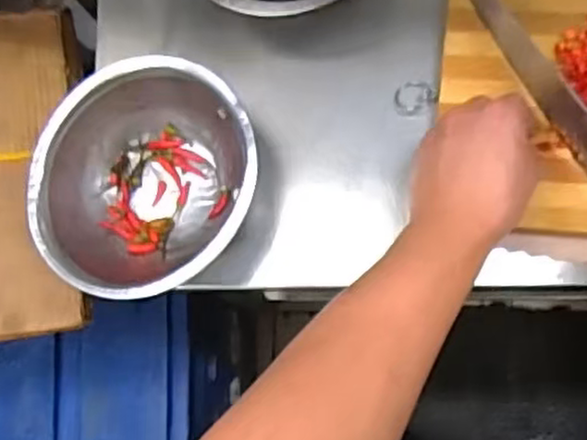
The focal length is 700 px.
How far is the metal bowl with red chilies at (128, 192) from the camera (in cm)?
54.9
